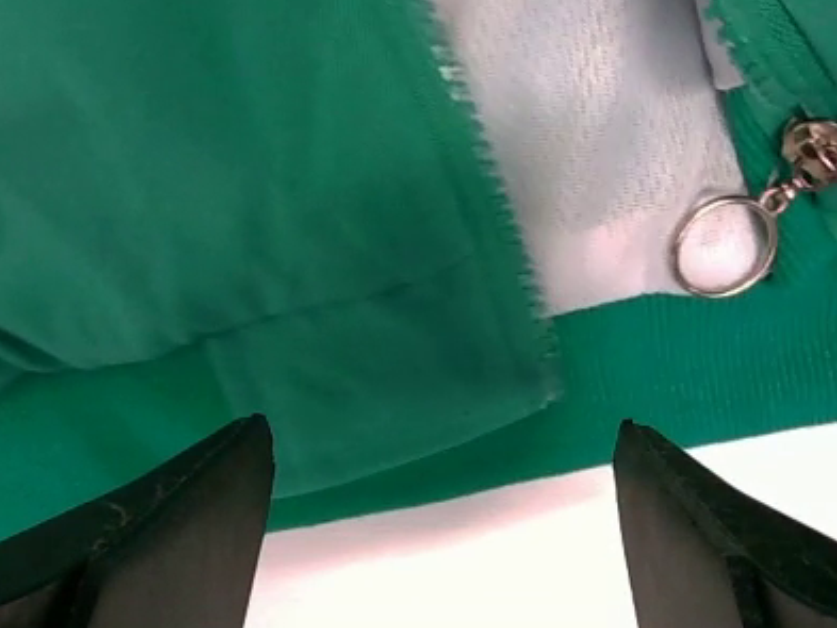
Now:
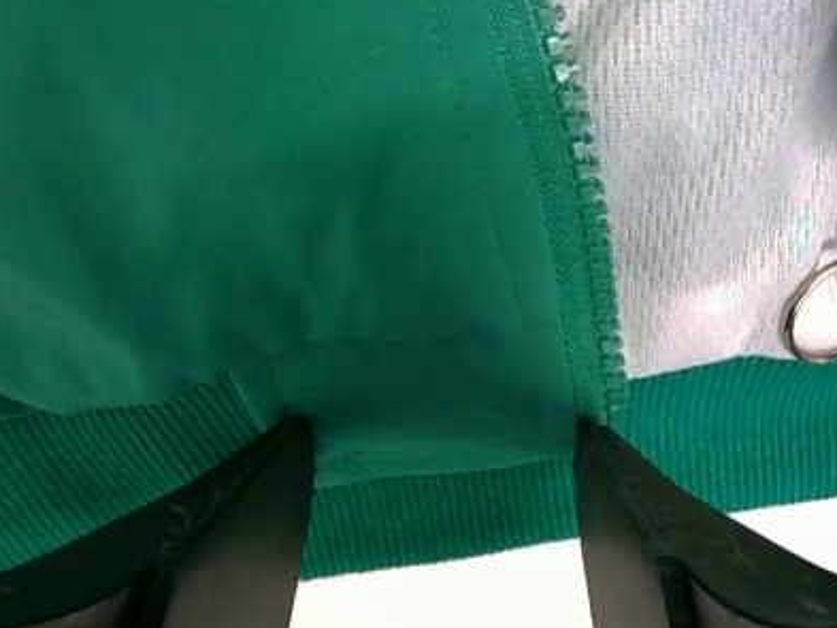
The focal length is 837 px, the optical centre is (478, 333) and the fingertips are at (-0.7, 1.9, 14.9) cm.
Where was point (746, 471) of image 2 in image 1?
[686, 411]
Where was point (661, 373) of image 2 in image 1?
[572, 311]
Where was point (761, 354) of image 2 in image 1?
[664, 291]
